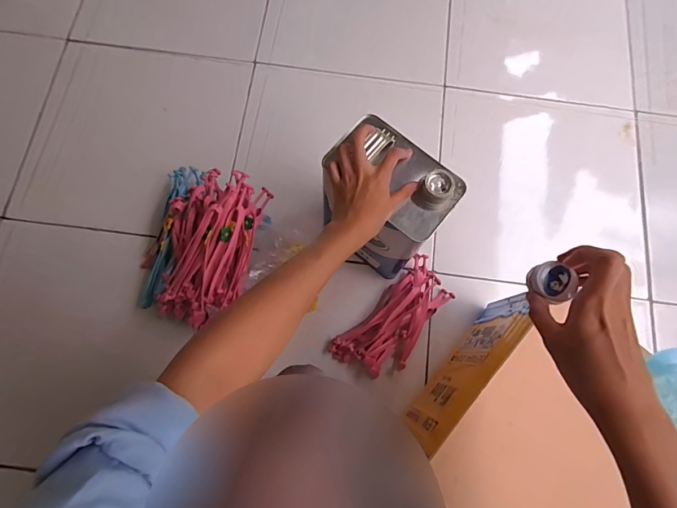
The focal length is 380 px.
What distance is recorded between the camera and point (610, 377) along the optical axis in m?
0.268

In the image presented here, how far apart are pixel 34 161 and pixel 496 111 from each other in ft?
2.989

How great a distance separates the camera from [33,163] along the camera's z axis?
2.340 ft

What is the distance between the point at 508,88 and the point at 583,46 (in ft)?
0.647

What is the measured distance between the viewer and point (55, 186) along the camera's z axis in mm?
741

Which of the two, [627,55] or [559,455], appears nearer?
[559,455]

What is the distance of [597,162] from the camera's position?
770 mm

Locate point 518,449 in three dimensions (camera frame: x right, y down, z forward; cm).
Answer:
(18.7, 20.2, 39.7)

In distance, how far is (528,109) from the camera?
0.793 metres

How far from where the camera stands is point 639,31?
32.52 inches

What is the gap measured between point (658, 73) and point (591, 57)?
0.133m

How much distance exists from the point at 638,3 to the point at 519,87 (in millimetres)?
352

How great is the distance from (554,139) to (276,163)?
1.879ft

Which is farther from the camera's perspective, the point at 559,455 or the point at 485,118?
the point at 485,118

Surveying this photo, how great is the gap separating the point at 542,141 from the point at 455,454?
0.666 m

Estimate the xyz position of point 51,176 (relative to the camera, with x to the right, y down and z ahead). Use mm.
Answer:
(-550, -148, 733)

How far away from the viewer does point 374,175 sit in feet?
1.481

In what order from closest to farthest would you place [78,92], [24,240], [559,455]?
1. [559,455]
2. [24,240]
3. [78,92]

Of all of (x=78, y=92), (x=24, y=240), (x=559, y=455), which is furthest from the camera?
(x=78, y=92)

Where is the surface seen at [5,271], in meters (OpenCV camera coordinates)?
(-0.582, 0.031, 0.669)

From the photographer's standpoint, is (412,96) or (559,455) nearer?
(559,455)

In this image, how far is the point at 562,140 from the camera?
788 mm

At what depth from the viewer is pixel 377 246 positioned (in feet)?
1.845
